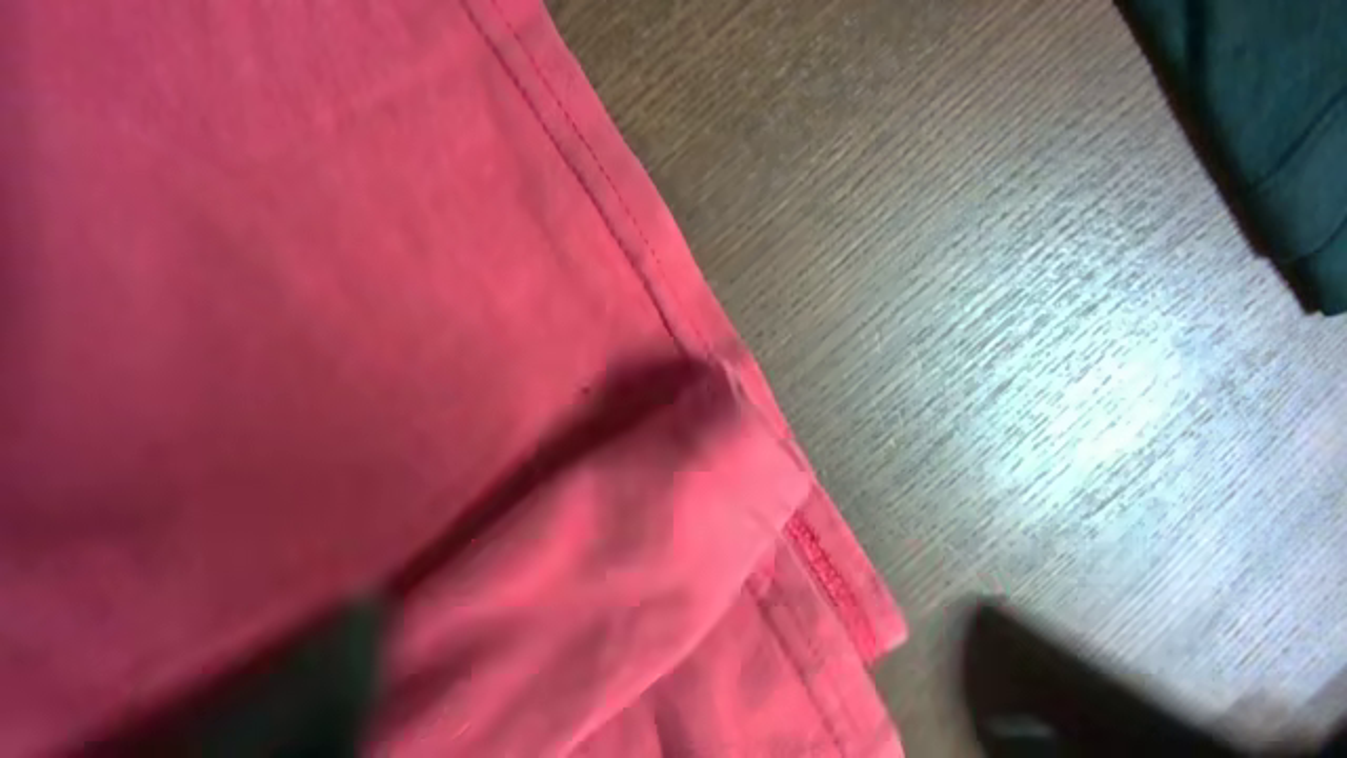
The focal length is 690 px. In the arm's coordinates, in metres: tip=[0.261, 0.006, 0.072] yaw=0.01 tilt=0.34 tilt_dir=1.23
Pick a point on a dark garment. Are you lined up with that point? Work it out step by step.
Dark garment: pixel (1247, 53)
Spot straight below the gripper: (634, 487)
Gap right in the image ≈ 0.159 m
Gap up in the image ≈ 0.109 m
Image right, in the arm's axes = (cos(yaw), sin(yaw)) = (cos(0.01), sin(0.01)) = (1.000, 0.010)
Image up, in the arm's axes = (-sin(yaw), cos(yaw)) = (-0.010, 1.000)
Move = gap right * image right + gap up * image up = 0.159 * (1.000, 0.010) + 0.109 * (-0.010, 1.000) = (0.158, 0.111) m
Target = tip + move = (0.261, 0.006) + (0.158, 0.111) = (0.419, 0.117) m
Distance to move = sqrt(0.158^2 + 0.111^2) = 0.193 m
Lined up (within 0.02 m)? 0.193 >= 0.02, so no
